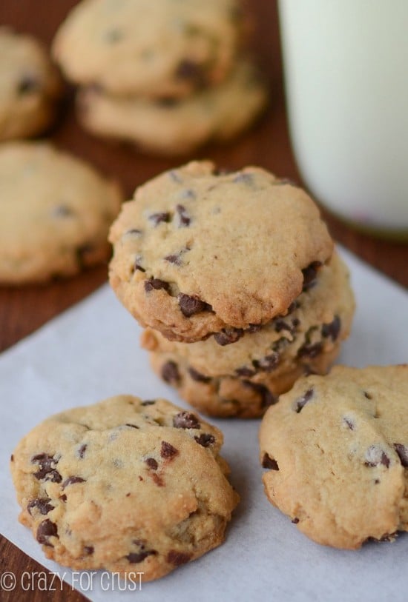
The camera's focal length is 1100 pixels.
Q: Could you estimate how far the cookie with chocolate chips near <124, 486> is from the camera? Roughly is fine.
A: 29 cm.
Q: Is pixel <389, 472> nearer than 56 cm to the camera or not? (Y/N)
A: Y.
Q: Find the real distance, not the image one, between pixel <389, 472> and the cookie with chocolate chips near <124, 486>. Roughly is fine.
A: 7 cm.
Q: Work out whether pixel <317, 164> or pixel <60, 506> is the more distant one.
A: Pixel <317, 164>.
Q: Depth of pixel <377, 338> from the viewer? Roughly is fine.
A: 35 cm.
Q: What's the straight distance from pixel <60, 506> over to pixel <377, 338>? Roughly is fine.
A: 12 cm.
